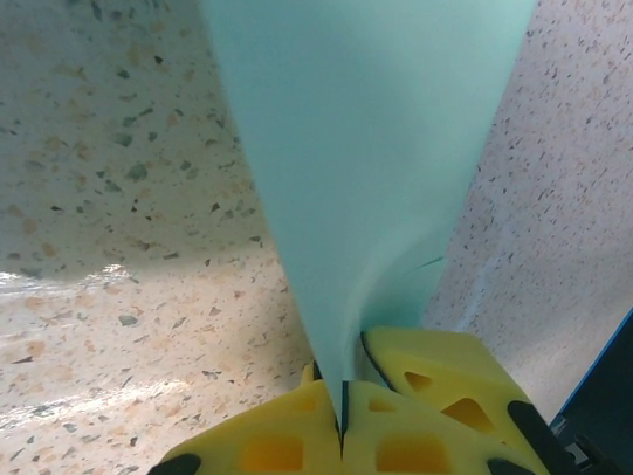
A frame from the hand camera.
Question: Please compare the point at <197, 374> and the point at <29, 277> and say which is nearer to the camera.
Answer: The point at <29, 277>.

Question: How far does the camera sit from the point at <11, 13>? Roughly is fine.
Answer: 64 millimeters.

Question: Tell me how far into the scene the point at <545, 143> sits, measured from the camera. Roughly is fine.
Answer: 176 millimeters.

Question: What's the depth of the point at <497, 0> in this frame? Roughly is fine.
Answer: 120 millimeters.

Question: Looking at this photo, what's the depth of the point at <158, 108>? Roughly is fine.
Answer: 83 millimeters.

